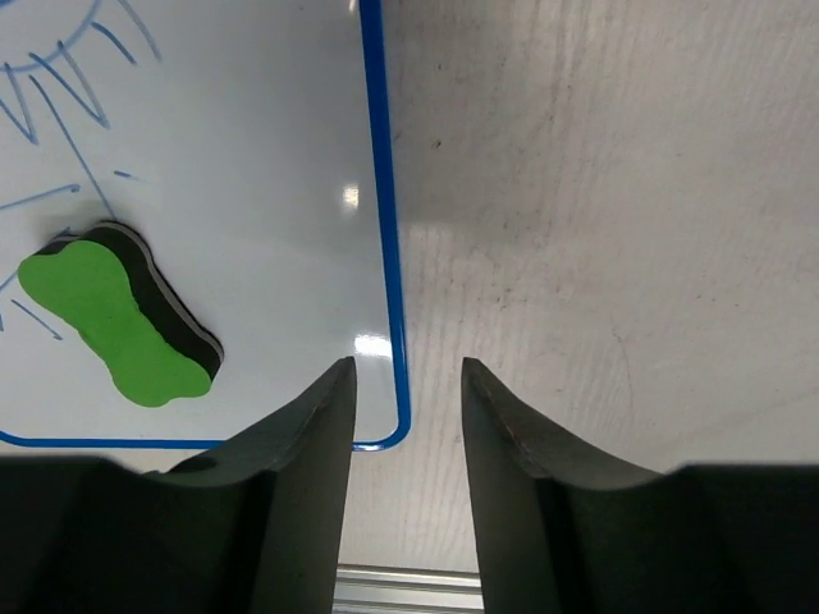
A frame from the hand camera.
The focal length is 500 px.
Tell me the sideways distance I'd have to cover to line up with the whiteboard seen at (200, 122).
left by 6.4 centimeters

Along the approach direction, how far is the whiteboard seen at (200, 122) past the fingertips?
approx. 6.1 centimeters

